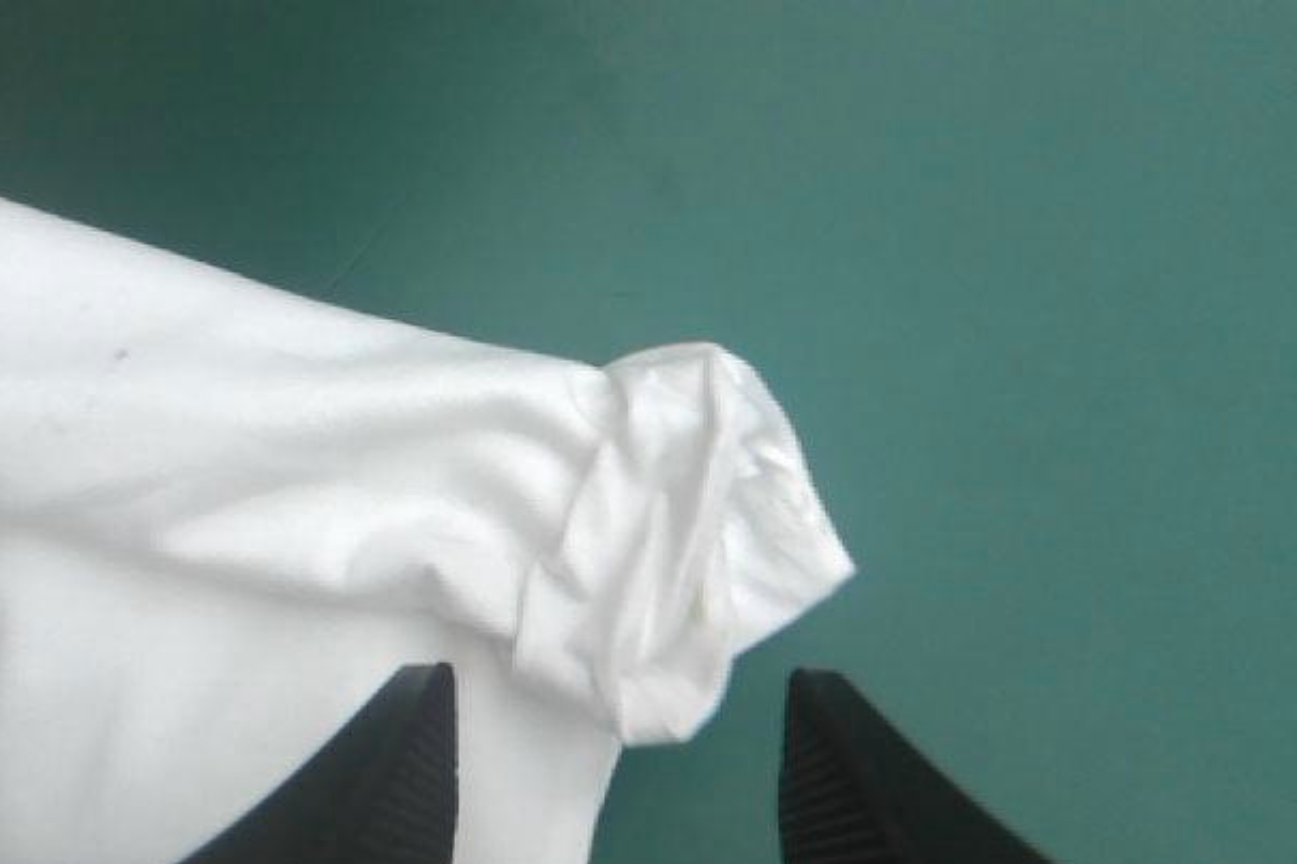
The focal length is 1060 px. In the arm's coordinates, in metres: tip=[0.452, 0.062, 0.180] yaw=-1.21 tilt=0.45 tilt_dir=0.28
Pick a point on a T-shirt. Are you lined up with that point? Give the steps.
T-shirt: pixel (678, 556)
Spot straight below the gripper: (600, 682)
Gap right in the picture ≈ 0.014 m
Gap up in the picture ≈ 0.022 m
Picture right, in the arm's axes = (cos(yaw), sin(yaw)) = (cos(-1.21), sin(-1.21)) = (0.353, -0.936)
Picture up, in the arm's axes = (-sin(yaw), cos(yaw)) = (0.936, 0.353)
Move = gap right × picture right + gap up × picture up = 0.014 × (0.353, -0.936) + 0.022 × (0.936, 0.353) = (0.026, -0.005) m
Goal = tip + move = (0.452, 0.062) + (0.026, -0.005) = (0.478, 0.057) m
Distance to move = √(0.026² + (-0.005)²) = 0.026 m
Lined up (within 0.02 m)? 0.026 ≥ 0.02, so no
